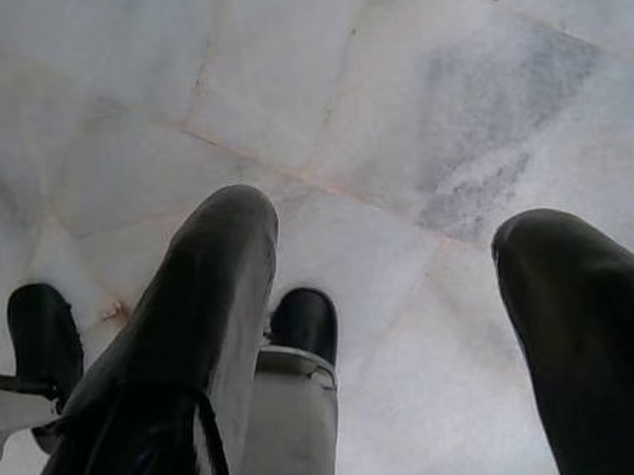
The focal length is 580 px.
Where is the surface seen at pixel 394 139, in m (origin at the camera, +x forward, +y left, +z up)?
(0.635, -0.085, 0.107)

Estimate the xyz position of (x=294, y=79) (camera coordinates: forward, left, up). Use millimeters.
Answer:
(640, 24, 172)

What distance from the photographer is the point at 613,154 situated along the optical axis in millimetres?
622

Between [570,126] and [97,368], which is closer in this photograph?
[97,368]

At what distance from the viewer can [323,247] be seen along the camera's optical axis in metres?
0.64

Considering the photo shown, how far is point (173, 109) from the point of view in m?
0.65

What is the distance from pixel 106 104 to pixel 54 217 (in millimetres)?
139

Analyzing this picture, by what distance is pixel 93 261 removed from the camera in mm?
652

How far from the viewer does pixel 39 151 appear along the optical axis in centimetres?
65.4

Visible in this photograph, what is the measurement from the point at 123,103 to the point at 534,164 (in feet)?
1.50

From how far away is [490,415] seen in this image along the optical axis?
2.071 ft

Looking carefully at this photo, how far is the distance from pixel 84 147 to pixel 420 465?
52.0 cm

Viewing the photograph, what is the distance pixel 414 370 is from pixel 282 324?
0.16m

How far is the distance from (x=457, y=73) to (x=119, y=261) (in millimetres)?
427

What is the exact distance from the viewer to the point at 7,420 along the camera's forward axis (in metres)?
0.47

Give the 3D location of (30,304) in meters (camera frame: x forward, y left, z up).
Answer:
(0.636, 0.317, -0.075)

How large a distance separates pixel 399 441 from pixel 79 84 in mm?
536

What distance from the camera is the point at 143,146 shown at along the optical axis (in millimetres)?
649

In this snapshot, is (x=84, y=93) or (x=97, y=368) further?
(x=84, y=93)

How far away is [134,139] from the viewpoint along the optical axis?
64.9 cm
